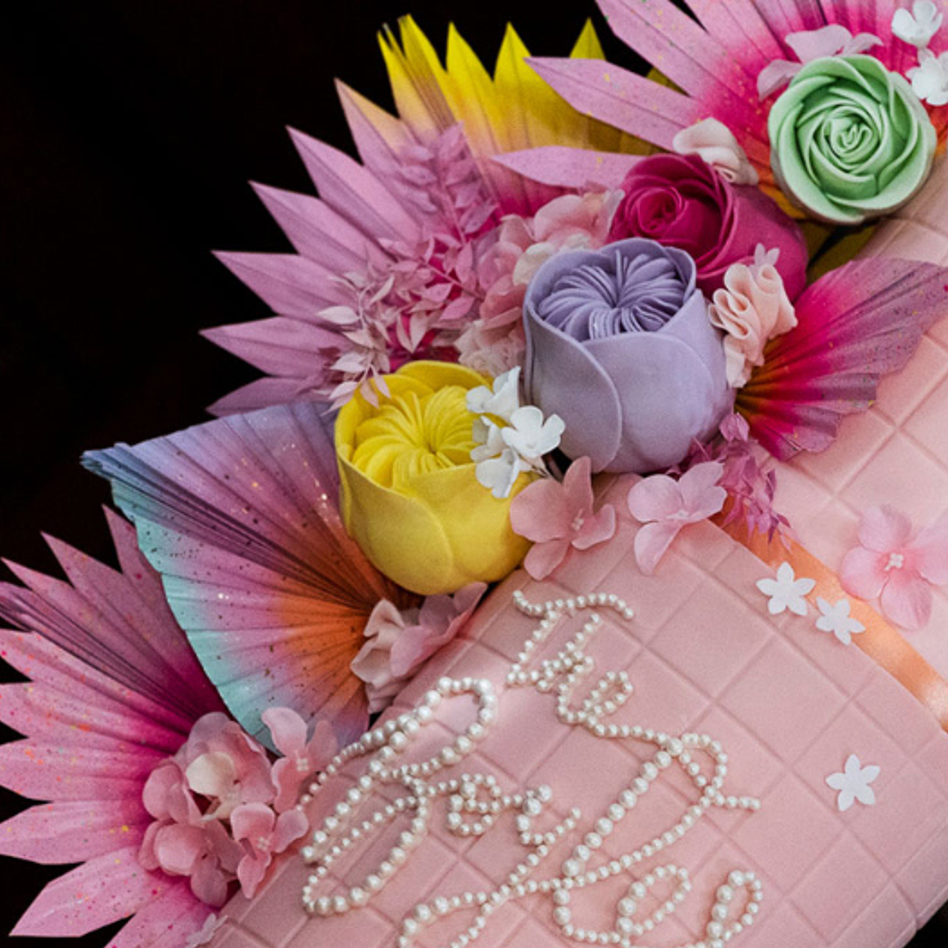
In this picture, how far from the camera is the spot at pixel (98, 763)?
23.0 inches
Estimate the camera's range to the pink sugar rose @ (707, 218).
22.6 inches
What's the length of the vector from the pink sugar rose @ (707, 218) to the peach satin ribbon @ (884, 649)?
5.9 inches
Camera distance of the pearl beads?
21.2 inches
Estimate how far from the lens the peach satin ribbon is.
21.6 inches
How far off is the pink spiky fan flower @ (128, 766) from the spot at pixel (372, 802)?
3.5 inches
